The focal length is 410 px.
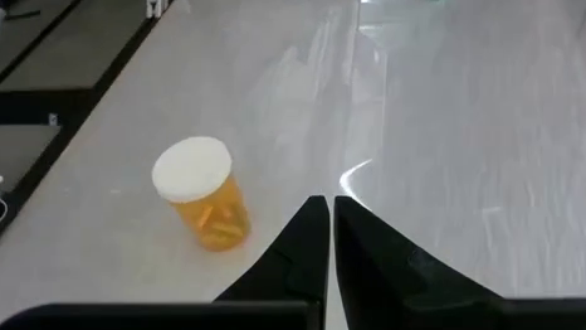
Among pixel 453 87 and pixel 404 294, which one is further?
pixel 453 87

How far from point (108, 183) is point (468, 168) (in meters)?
0.27

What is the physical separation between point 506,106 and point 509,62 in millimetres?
56

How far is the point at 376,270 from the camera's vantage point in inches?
2.74

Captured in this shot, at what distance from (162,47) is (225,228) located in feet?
0.92

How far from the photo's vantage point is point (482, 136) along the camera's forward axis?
11.62 inches

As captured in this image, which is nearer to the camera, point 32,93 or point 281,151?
point 281,151

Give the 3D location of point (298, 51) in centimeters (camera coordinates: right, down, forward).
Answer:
(0.6, -11.4, 40.3)

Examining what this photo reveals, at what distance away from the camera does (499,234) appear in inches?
9.63

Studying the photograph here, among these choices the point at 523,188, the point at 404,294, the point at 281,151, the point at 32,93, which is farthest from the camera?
the point at 32,93

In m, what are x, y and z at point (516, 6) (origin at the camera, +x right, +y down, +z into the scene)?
(0.221, -0.156, 0.391)

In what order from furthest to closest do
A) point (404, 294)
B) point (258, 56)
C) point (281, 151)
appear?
point (258, 56) → point (281, 151) → point (404, 294)

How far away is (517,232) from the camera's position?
24.4cm

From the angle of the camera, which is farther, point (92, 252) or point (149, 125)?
point (149, 125)

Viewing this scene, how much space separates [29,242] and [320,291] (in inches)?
12.22

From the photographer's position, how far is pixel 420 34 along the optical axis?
0.39 m

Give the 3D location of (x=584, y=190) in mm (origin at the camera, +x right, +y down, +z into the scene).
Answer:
(184, 16, 253)

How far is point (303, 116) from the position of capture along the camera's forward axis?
0.34m

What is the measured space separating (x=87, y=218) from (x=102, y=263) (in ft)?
0.15

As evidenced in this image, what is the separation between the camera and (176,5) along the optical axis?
510 millimetres

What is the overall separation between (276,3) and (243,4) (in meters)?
0.04

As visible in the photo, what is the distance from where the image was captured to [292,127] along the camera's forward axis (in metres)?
0.33

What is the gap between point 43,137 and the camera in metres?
0.37
